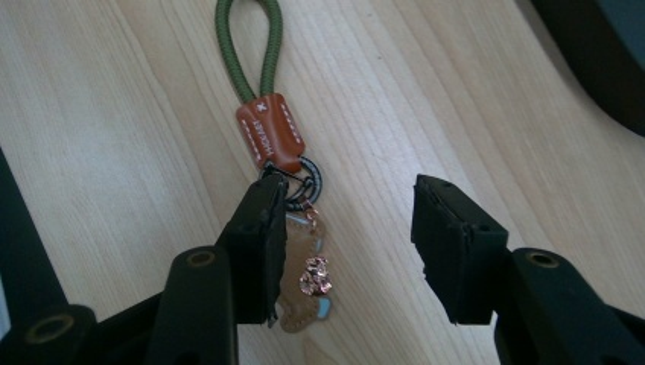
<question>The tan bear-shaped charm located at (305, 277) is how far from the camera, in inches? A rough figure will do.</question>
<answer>Maybe 6 in.</answer>
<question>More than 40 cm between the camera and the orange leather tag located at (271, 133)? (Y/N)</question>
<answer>N</answer>
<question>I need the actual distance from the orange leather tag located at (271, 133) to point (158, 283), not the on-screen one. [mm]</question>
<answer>I get 96 mm.</answer>
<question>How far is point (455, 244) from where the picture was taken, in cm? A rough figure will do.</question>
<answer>About 7 cm.</answer>
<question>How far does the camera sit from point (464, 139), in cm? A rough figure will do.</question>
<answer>It's about 17 cm away.</answer>
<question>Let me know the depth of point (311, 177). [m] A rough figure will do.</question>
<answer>It's about 0.16 m away.</answer>
